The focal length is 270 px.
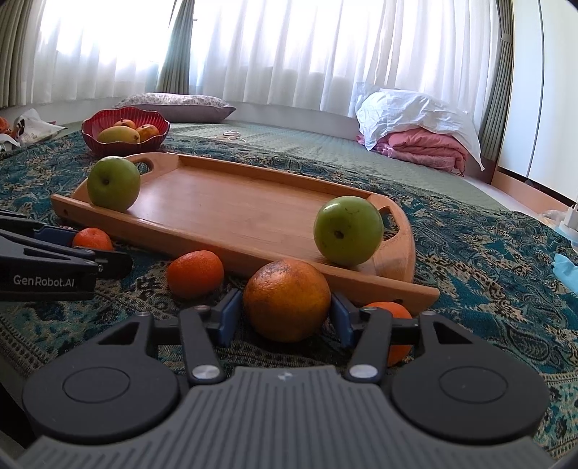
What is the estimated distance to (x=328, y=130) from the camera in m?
1.658

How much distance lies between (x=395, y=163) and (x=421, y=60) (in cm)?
94.8

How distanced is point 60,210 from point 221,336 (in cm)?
25.2

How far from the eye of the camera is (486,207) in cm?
64.9

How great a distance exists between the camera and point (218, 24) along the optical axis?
142.8 cm

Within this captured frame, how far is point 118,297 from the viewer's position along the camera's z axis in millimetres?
148

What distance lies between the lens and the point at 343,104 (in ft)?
5.092

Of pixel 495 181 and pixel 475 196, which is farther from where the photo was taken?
pixel 495 181

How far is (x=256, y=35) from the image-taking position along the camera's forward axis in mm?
1441

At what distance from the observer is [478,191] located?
896mm

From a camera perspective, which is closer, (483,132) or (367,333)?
(367,333)

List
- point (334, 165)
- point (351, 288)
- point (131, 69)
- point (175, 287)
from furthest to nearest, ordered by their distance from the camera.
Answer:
1. point (131, 69)
2. point (334, 165)
3. point (351, 288)
4. point (175, 287)

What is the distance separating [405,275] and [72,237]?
265mm

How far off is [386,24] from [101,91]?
175.5 cm

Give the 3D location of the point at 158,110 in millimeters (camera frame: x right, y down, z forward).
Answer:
(-683, -641, 1220)

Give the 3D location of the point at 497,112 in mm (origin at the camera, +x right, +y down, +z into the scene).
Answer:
(1370, -767, 1213)

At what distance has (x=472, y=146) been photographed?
1170 mm

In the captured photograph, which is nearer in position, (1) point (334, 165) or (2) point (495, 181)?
(1) point (334, 165)

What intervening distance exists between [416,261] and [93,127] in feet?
2.244

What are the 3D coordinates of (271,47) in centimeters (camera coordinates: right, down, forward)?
(-9.8, -120.6, 147.1)

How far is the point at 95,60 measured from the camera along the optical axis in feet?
3.025

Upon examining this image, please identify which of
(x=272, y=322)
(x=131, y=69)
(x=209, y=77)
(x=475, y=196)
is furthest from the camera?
(x=209, y=77)

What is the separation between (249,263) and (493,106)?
192.8cm
